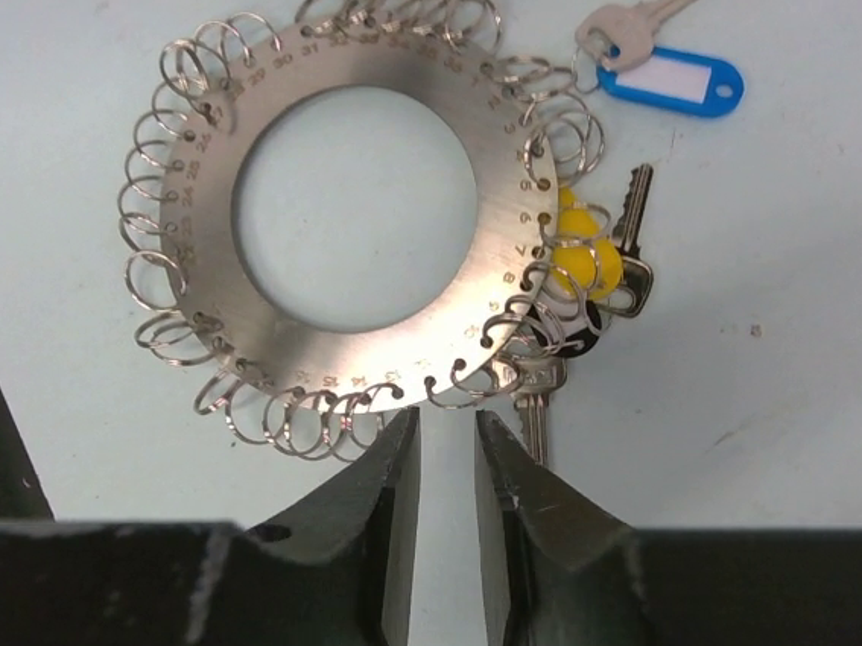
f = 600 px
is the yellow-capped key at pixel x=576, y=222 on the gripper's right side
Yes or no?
Yes

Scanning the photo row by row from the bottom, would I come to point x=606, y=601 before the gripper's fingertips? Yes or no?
Yes

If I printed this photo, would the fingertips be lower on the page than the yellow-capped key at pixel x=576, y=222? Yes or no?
Yes

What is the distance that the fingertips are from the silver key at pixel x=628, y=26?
6.1 inches

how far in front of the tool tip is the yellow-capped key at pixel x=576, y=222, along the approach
3.1 inches

